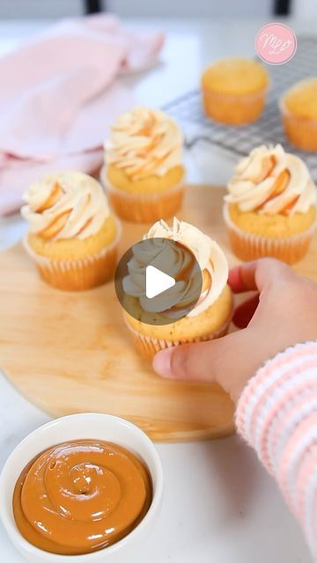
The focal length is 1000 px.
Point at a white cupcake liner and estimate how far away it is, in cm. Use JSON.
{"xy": [165, 343], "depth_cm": 62.2}
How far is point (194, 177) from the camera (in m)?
0.836
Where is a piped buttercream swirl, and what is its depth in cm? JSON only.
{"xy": [179, 268], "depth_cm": 59.9}
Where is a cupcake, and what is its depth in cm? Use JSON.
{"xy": [203, 308], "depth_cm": 60.7}
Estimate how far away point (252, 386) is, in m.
0.535
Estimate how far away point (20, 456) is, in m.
0.547
